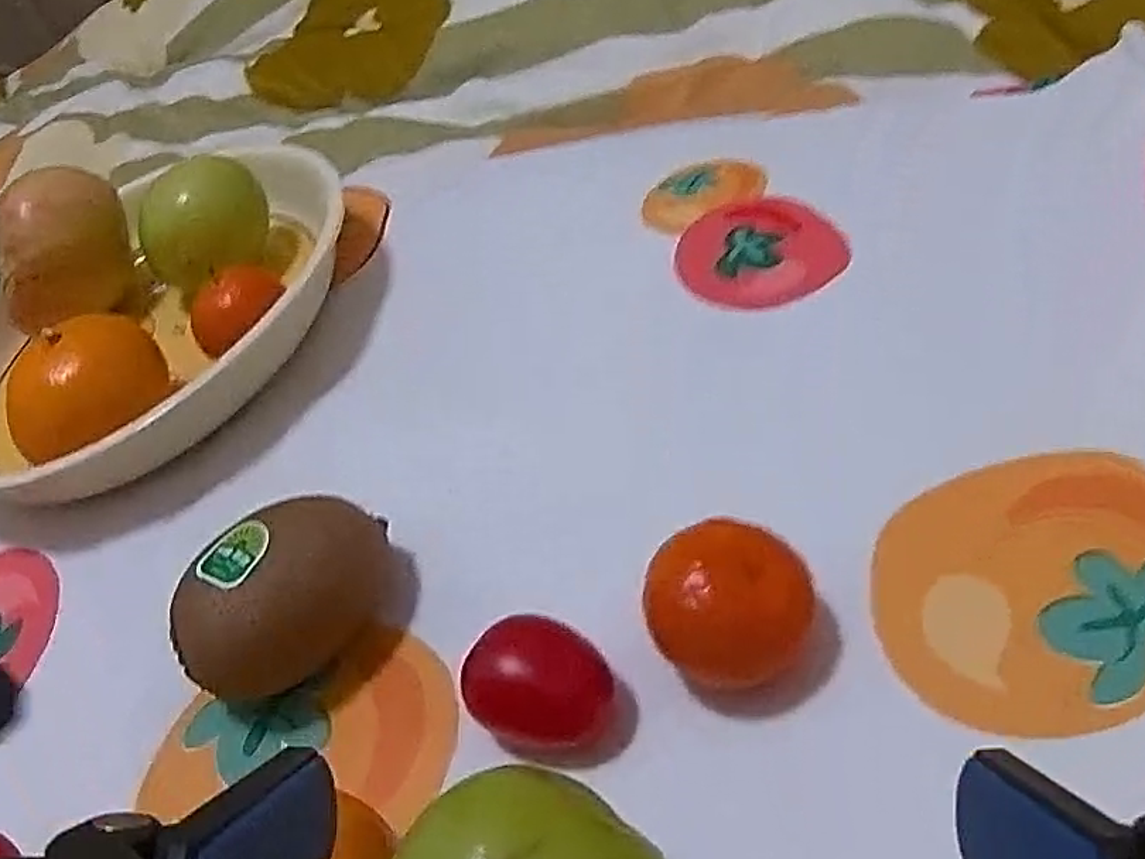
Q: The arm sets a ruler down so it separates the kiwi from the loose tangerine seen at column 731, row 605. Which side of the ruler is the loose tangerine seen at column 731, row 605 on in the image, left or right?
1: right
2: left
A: 1
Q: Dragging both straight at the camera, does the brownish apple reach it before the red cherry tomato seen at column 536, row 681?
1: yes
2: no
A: 2
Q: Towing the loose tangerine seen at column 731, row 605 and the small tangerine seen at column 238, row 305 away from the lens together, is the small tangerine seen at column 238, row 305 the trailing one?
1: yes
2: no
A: 2
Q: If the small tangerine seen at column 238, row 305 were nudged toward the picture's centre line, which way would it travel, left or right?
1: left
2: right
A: 2
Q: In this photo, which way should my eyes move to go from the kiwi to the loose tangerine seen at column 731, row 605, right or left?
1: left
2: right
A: 2
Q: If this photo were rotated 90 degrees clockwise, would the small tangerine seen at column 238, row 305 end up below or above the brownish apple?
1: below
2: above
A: 1
